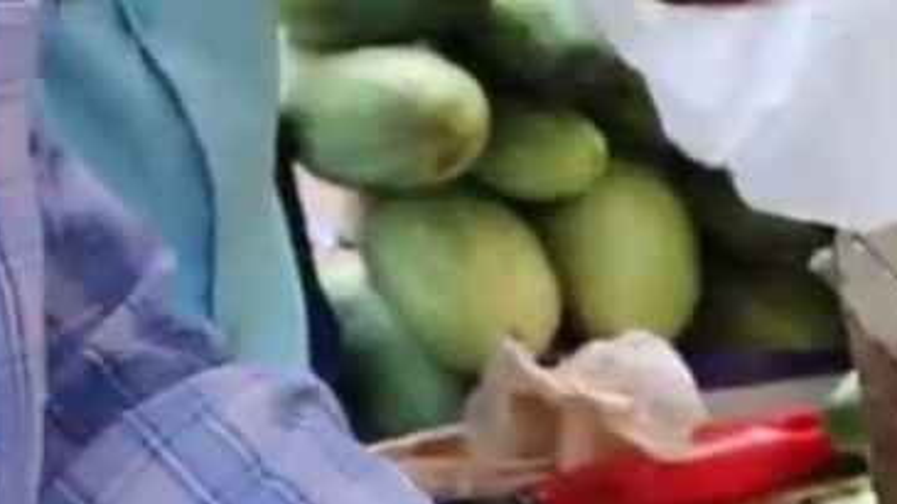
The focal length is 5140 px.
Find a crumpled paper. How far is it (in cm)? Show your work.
Pixel: (559, 416)
Edge pixels: (399, 463), (694, 377)
Span in the image = √((694 - 399)² + (463 - 377)²) = 307 px
Actual span ≈ 10.3 cm
Depth = focal length · actual span / span in the image = 5140 · 10.3 / 307 = 172.4 cm
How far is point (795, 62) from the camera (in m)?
1.461
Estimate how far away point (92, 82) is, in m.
1.362
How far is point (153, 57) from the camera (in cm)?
137.9
